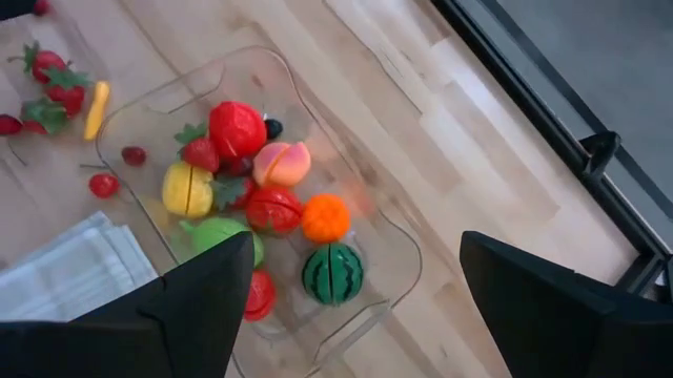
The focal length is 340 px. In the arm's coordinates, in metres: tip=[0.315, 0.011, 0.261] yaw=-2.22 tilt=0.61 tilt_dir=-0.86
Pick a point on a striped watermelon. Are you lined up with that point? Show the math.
Striped watermelon: pixel (332, 273)
Going straight down, the gripper lands at: (314, 262)
Gap right in the picture ≈ 0.016 m
Gap up in the picture ≈ -0.010 m
Picture right, in the arm's axes = (cos(yaw), sin(yaw)) = (cos(-2.22), sin(-2.22)) = (-0.605, -0.797)
Picture up, in the arm's axes = (-sin(yaw), cos(yaw)) = (0.797, -0.605)
Move = gap right · picture right + gap up · picture up = 0.016 · (-0.605, -0.797) + (-0.010) · (0.797, -0.605) = (-0.018, -0.007) m
New position = tip + move = (0.315, 0.011) + (-0.018, -0.007) = (0.297, 0.004) m
Length of the move = √((-0.018)² + (-0.007)²) = 0.019 m
Lined up (within 0.02 m)? 0.019 < 0.02, so yes
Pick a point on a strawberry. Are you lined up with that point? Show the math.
Strawberry: pixel (197, 152)
Going straight down, the gripper lands at: (314, 262)
Gap right in the picture ≈ -0.113 m
Gap up in the picture ≈ 0.101 m
Picture right, in the arm's axes = (cos(yaw), sin(yaw)) = (cos(-2.22), sin(-2.22)) = (-0.605, -0.797)
Picture up, in the arm's axes = (-sin(yaw), cos(yaw)) = (0.797, -0.605)
Move = gap right · picture right + gap up · picture up = -0.113 · (-0.605, -0.797) + 0.101 · (0.797, -0.605) = (0.149, 0.029) m
New position = tip + move = (0.315, 0.011) + (0.149, 0.029) = (0.464, 0.040) m
Length of the move = √(0.149² + 0.029²) = 0.152 m
Lined up (within 0.02 m)? 0.152 ≥ 0.02, so no
